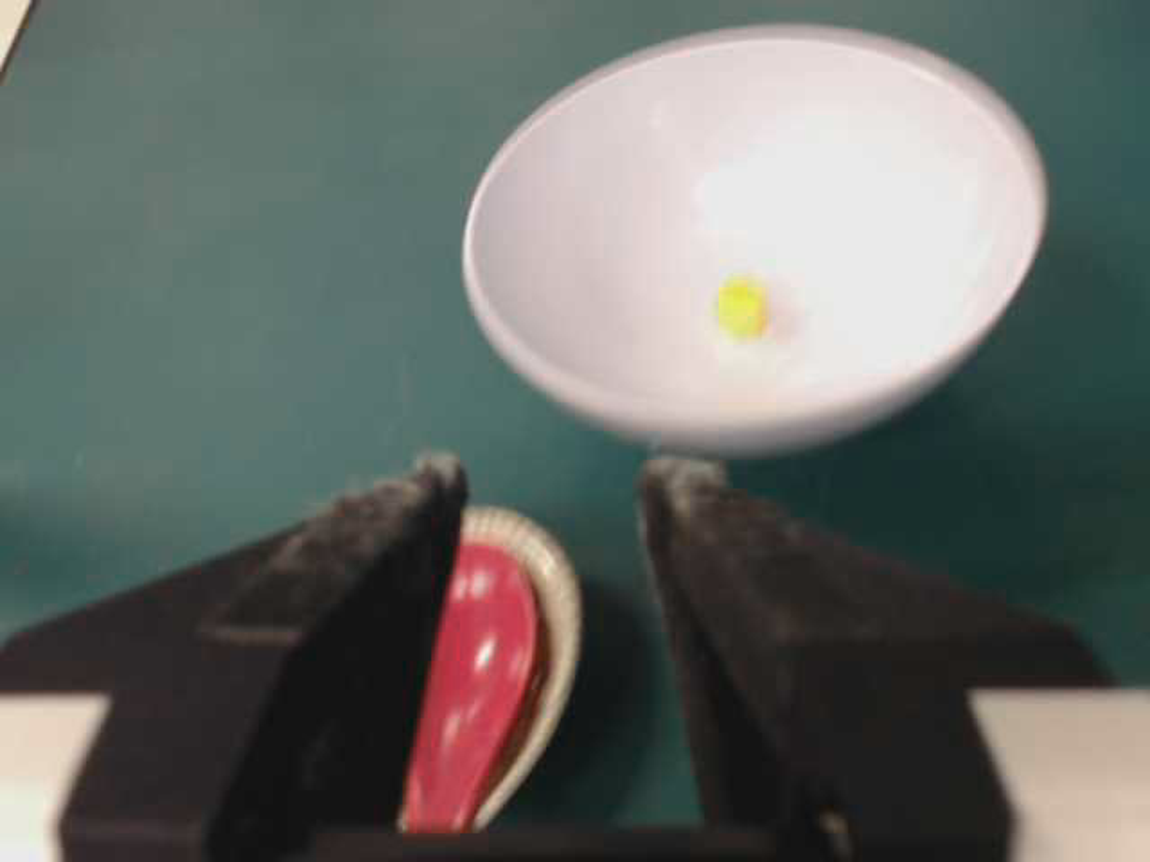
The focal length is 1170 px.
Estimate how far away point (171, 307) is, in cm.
43.3
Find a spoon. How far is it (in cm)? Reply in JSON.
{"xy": [477, 676], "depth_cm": 29.3}
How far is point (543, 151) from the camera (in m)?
0.354
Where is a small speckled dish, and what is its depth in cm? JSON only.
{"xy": [547, 609], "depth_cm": 30.1}
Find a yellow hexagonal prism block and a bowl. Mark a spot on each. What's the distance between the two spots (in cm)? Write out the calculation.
Yellow hexagonal prism block: pixel (743, 307), depth ≈ 35.0 cm
Bowl: pixel (595, 307), depth ≈ 35.8 cm
Difference in the image plane ≈ 4.4 cm
Depth difference = 35.8 - 35.0 = 0.8 cm
Total distance = sqrt(difference in the image plane^2 + depth difference^2) = sqrt(4.4^2 + 0.8^2) = 4.5 cm
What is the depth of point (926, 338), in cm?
32.6
